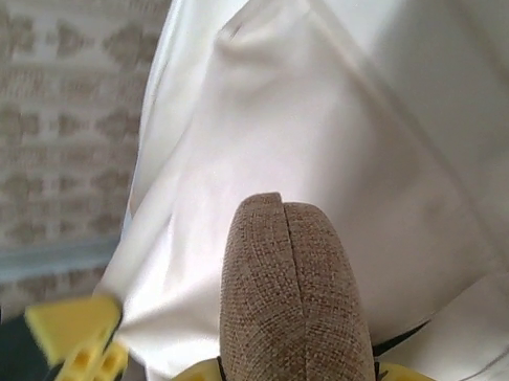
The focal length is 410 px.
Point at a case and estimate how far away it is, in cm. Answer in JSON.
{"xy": [293, 314], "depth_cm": 7.2}
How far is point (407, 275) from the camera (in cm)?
14.4
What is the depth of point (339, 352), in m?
0.070
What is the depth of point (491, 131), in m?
0.126
